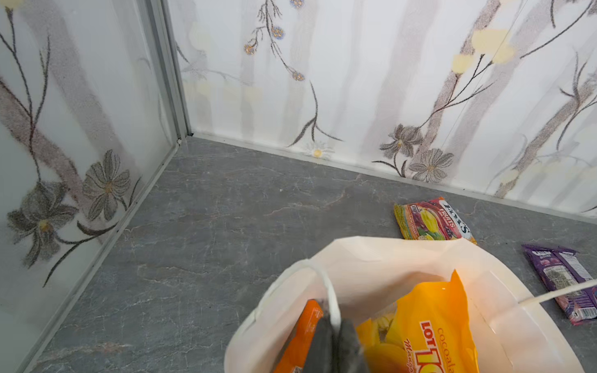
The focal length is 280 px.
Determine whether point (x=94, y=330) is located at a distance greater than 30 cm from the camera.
Yes.
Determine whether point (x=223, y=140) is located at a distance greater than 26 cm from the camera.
Yes.
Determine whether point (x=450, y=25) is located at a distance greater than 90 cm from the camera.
No.
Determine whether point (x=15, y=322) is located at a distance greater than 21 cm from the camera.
Yes.
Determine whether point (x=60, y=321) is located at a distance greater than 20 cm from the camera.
Yes.
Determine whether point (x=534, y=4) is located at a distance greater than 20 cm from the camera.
Yes.
